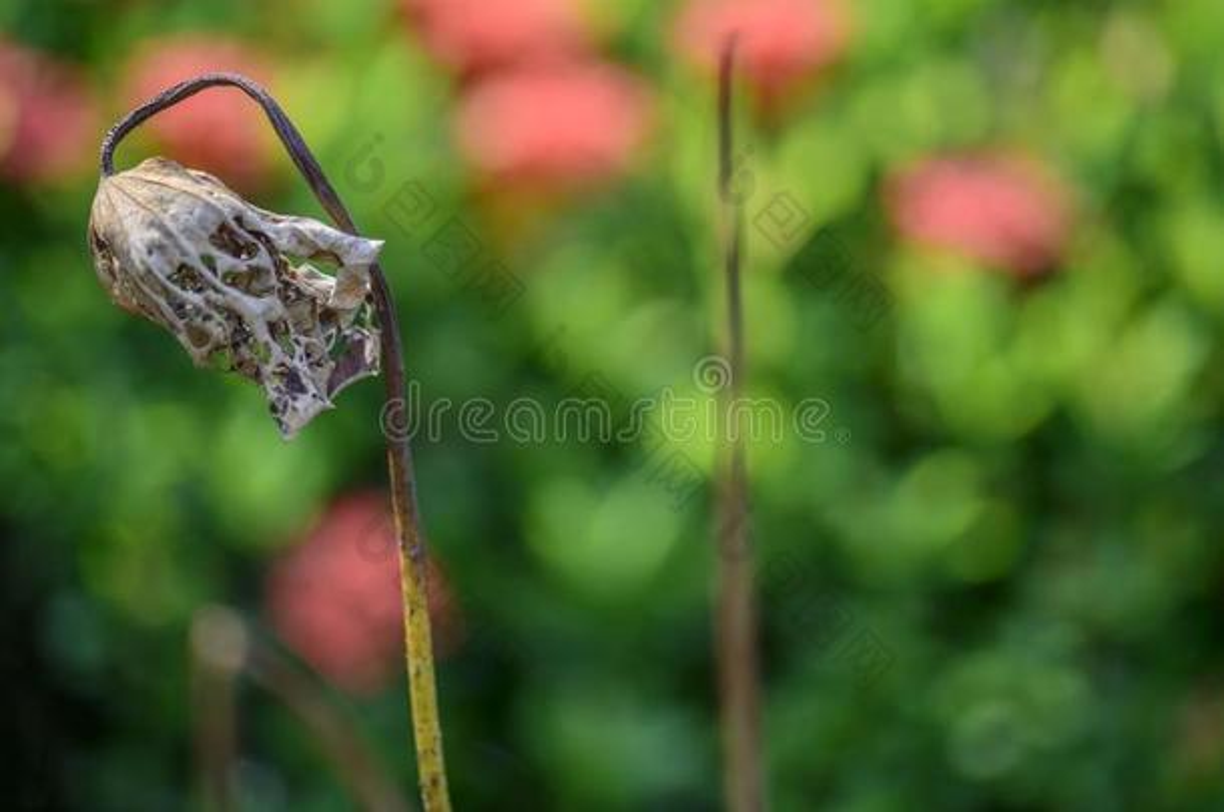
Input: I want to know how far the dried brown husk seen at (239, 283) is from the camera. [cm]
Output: 66.7
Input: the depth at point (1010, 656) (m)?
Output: 1.257
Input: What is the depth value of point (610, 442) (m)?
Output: 1.328
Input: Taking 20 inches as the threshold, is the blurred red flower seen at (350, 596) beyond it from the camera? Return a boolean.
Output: True
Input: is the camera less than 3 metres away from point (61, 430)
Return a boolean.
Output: True
